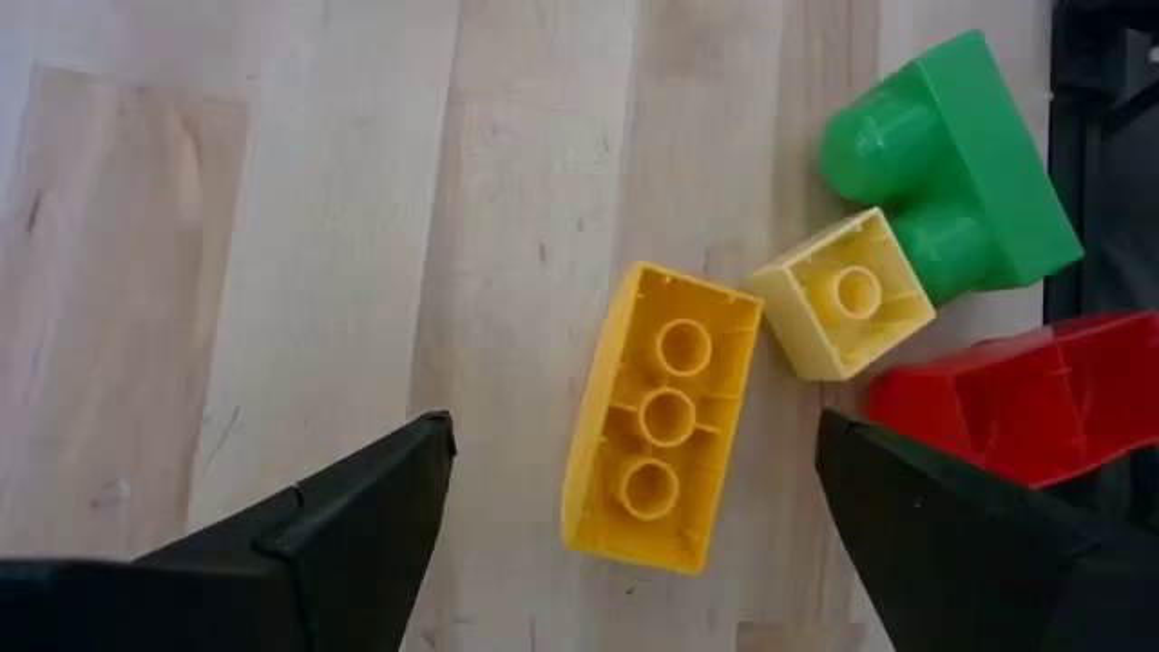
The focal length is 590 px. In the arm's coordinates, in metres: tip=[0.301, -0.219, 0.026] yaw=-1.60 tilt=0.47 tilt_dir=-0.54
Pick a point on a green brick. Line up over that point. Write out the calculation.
Green brick: at (957, 154)
Where the gripper would land: (623, 429)
Gap right in the picture ~ 0.080 m
Gap up in the picture ~ 0.061 m
Picture right, in the arm's axes = (cos(yaw), sin(yaw)) = (cos(-1.60), sin(-1.60)) = (-0.029, -1.000)
Picture up, in the arm's axes = (-sin(yaw), cos(yaw)) = (1.000, -0.029)
Move = gap right * picture right + gap up * picture up = 0.080 * (-0.029, -1.000) + 0.061 * (1.000, -0.029) = (0.059, -0.082) m
New position = tip + move = (0.301, -0.219) + (0.059, -0.082) = (0.360, -0.301) m
Length of the move = sqrt(0.059**2 + (-0.082)**2) = 0.101 m
Lined up before moving (within 0.02 m)? 0.101 >= 0.02, so no
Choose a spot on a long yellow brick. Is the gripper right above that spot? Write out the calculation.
Long yellow brick: at (661, 417)
Where the gripper would land: (623, 429)
Gap right in the picture ~ 0.008 m
Gap up in the picture ~ 0.002 m
Picture right, in the arm's axes = (cos(yaw), sin(yaw)) = (cos(-1.60), sin(-1.60)) = (-0.029, -1.000)
Picture up, in the arm's axes = (-sin(yaw), cos(yaw)) = (1.000, -0.029)
Move = gap right * picture right + gap up * picture up = 0.008 * (-0.029, -1.000) + 0.002 * (1.000, -0.029) = (0.002, -0.008) m
New position = tip + move = (0.301, -0.219) + (0.002, -0.008) = (0.303, -0.227) m
Length of the move = sqrt(0.002**2 + (-0.008)**2) = 0.008 m
Lined up (within 0.02 m)? 0.008 < 0.02, so yes
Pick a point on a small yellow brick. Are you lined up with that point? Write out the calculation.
Small yellow brick: at (846, 292)
Where the gripper would land: (623, 429)
Gap right in the picture ~ 0.055 m
Gap up in the picture ~ 0.030 m
Picture right, in the arm's axes = (cos(yaw), sin(yaw)) = (cos(-1.60), sin(-1.60)) = (-0.029, -1.000)
Picture up, in the arm's axes = (-sin(yaw), cos(yaw)) = (1.000, -0.029)
Move = gap right * picture right + gap up * picture up = 0.055 * (-0.029, -1.000) + 0.030 * (1.000, -0.029) = (0.028, -0.056) m
New position = tip + move = (0.301, -0.219) + (0.028, -0.056) = (0.329, -0.275) m
Length of the move = sqrt(0.028**2 + (-0.056)**2) = 0.063 m
Lined up (within 0.02 m)? 0.063 >= 0.02, so no
